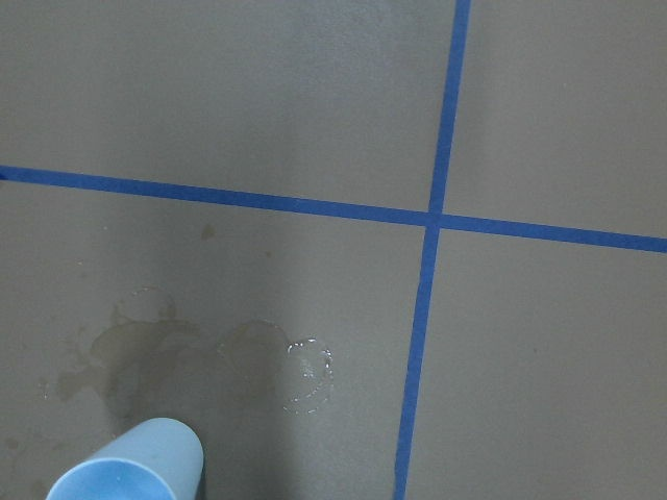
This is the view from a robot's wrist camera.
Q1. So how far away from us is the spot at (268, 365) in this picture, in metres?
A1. 0.338 m

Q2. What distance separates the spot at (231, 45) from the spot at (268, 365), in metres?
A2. 0.222 m

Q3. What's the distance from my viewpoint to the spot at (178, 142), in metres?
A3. 0.329 m

